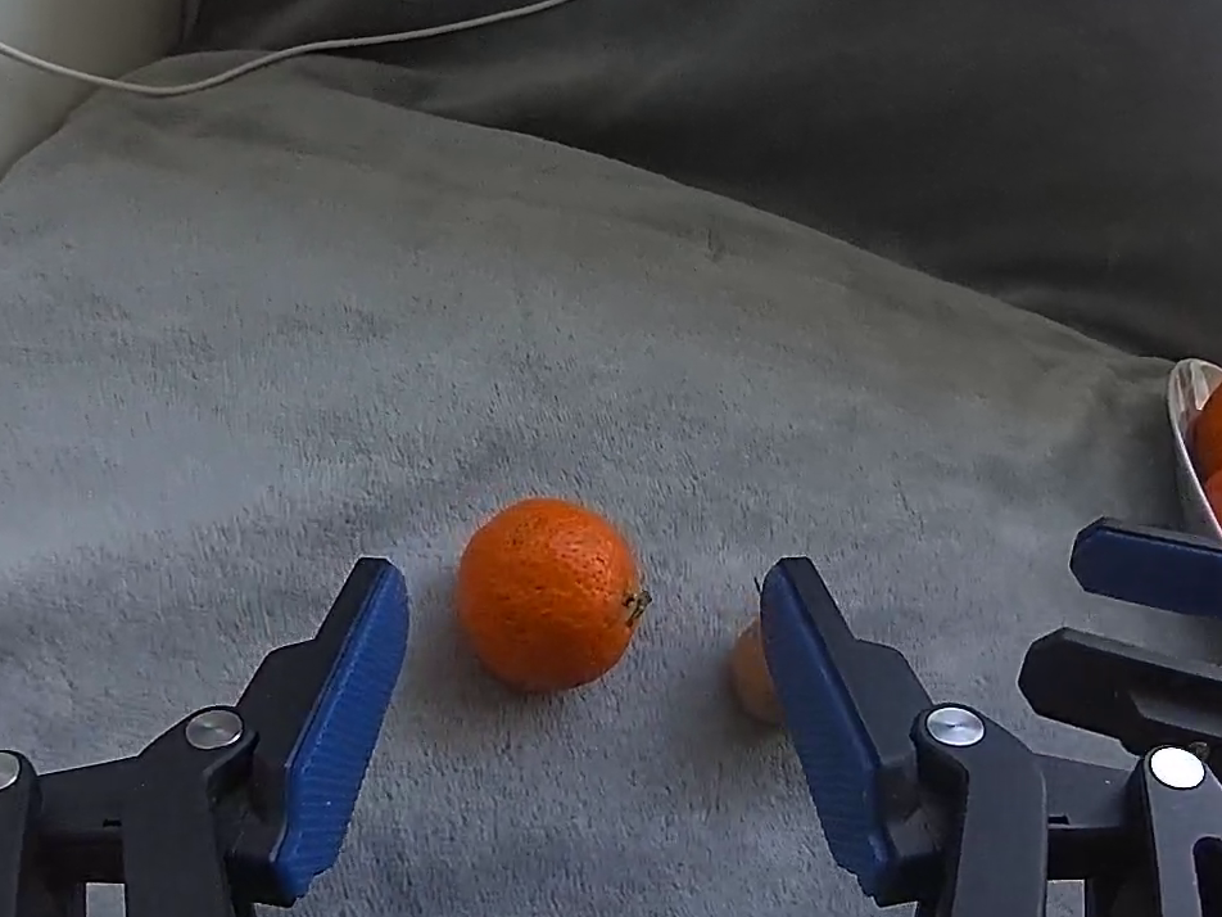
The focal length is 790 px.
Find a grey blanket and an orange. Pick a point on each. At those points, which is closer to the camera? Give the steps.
Grey blanket: at (283, 325), depth ≈ 18.9 cm
Orange: at (553, 597), depth ≈ 13.2 cm
Comparison: 13.2 < 18.9
Closer to the camera: orange
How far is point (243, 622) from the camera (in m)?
0.136
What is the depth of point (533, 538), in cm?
13.8
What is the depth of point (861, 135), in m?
0.305
